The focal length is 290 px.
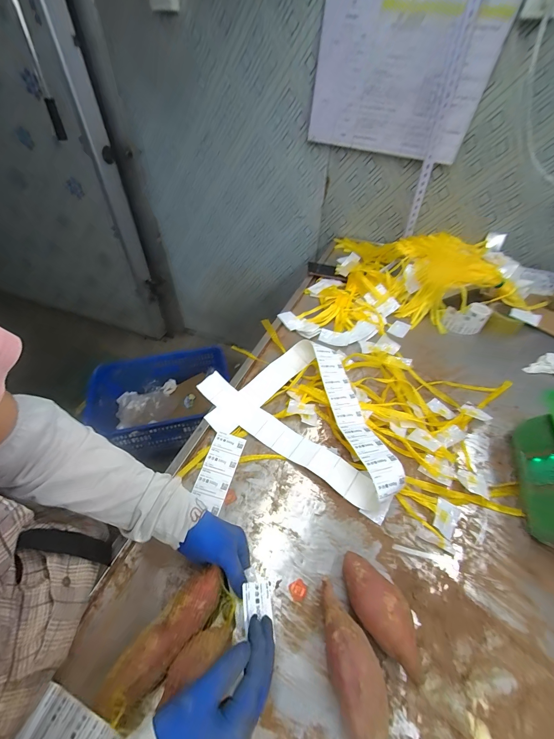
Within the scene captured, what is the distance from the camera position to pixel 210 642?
343mm

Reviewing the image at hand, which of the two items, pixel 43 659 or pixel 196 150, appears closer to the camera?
pixel 43 659

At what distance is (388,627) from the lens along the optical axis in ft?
1.197

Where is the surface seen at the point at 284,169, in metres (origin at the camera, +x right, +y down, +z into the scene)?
(0.030, -0.807, 1.189)

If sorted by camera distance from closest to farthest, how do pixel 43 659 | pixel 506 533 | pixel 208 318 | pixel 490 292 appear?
1. pixel 43 659
2. pixel 506 533
3. pixel 490 292
4. pixel 208 318

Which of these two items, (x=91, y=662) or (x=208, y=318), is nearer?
(x=91, y=662)

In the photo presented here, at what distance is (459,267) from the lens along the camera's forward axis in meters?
0.861

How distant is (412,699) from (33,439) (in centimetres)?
53.8

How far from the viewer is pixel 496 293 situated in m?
0.853

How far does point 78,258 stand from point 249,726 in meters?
1.833

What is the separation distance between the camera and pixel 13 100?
113.8 centimetres

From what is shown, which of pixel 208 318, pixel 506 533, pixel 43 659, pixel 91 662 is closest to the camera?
pixel 43 659

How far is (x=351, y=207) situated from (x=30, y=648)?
141.0 centimetres

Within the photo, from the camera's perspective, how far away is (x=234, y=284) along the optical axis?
61.65 inches

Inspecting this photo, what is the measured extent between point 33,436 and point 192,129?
53.30 inches

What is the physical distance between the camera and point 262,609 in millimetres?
349

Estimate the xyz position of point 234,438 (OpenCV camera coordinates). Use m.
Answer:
(-0.084, 0.138, 0.584)

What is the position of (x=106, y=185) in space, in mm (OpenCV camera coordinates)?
(-746, -803, 1286)

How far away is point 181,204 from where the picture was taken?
4.546ft

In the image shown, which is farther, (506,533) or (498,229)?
(498,229)

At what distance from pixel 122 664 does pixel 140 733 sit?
0.358ft

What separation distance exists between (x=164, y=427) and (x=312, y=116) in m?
1.294

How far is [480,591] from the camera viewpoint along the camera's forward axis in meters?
0.433
